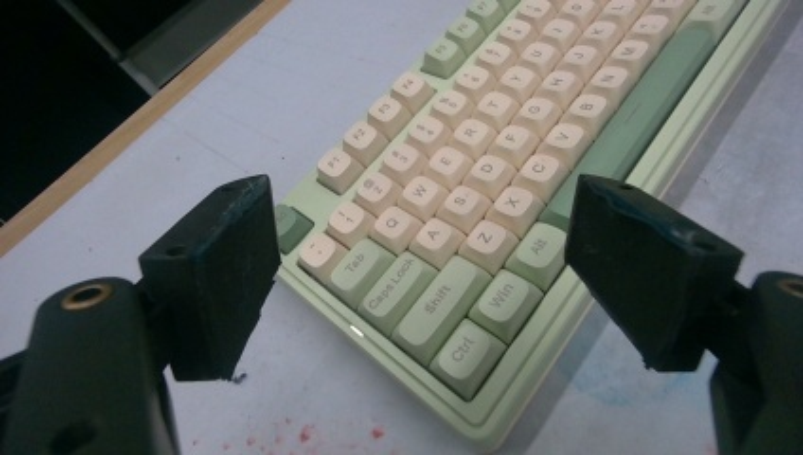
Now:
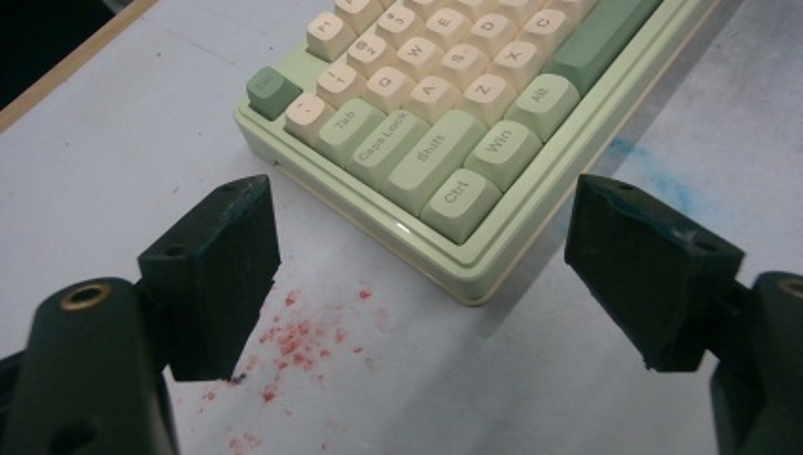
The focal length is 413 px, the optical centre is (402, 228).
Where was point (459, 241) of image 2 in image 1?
[467, 397]
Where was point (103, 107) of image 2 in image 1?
[125, 211]
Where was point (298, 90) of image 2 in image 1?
[310, 223]
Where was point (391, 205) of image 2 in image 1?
[400, 355]
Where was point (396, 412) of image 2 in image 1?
out of view
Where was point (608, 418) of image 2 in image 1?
out of view
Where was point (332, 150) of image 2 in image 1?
[343, 294]
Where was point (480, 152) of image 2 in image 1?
[484, 307]
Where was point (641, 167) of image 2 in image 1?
hidden
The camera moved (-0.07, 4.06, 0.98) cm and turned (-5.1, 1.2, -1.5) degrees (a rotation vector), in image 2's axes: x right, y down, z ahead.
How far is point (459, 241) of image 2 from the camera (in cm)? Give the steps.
Match in image 1: (467, 397)
Lens distortion: small
Without the rotation = (467, 397) rotated by (5.1, -1.2, 1.5) degrees = (452, 357)
Shift in y = 357 − 241 = 116 px
Pixels from centre = 357 − 228 = 129 px
Depth = (focal length × move down − pixels from centre × move ahead) ÷ shift = (413 × 4.06 − 129 × 0.98) ÷ 116 = (1676.78 − 126.42) ÷ 116 = 1550.36 ÷ 116 = 13.4 cm
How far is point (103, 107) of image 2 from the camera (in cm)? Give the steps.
Match in image 1: (125, 211)
Lens distortion: small
Without the rotation = (125, 211) rotated by (5.1, -1.2, 1.5) degrees = (111, 166)
Shift in y = 166 − 107 = 59 px
Pixels from centre = 166 − 228 = -62 px
Depth = (focal length × move down − pixels from centre × move ahead) ÷ shift = (413 × 4.06 − (-62) × 0.98) ÷ 59 = (1676.78 − (-60.76)) ÷ 59 = 1737.54 ÷ 59 = 29.4 cm
